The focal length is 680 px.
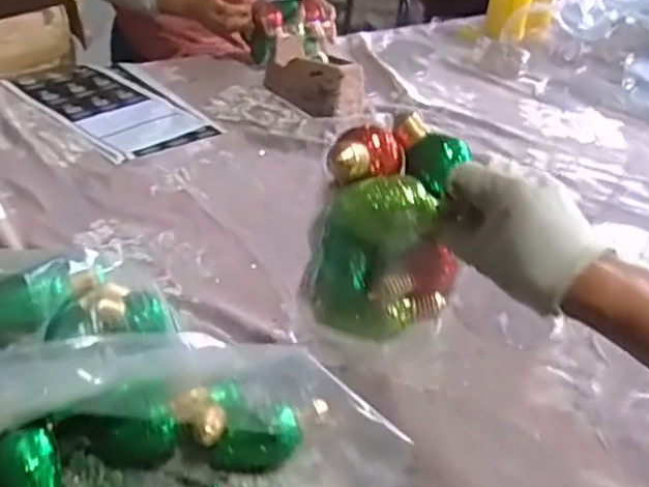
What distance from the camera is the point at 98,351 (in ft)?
1.607

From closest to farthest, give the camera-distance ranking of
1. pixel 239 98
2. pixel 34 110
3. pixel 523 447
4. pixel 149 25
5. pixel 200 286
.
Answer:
pixel 523 447
pixel 200 286
pixel 34 110
pixel 239 98
pixel 149 25

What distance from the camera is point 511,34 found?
165.8 centimetres

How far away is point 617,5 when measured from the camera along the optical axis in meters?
1.533

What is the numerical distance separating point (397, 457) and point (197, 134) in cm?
65.2

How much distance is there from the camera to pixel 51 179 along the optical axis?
918 mm

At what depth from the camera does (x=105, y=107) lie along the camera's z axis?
1118 mm

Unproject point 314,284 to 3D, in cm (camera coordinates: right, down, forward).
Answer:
(-0.8, 3.2, 52.8)

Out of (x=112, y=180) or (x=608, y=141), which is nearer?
(x=112, y=180)

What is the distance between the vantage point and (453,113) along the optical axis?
50.88 inches

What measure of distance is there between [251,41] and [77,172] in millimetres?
542

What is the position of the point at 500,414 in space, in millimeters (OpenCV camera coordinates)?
(170, 165, 657)

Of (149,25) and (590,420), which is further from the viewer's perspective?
(149,25)

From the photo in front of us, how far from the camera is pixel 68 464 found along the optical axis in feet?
1.823

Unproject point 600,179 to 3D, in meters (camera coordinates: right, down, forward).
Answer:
(0.440, -0.101, 1.082)

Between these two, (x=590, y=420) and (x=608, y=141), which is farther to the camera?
(x=608, y=141)

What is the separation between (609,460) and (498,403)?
0.355ft

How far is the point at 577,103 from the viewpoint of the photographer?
137.0 cm

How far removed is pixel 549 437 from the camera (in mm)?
637

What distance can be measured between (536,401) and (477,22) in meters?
1.385

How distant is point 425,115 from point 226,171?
17.44 inches

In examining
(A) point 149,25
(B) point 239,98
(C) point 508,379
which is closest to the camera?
(C) point 508,379

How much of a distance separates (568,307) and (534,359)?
1.220 feet
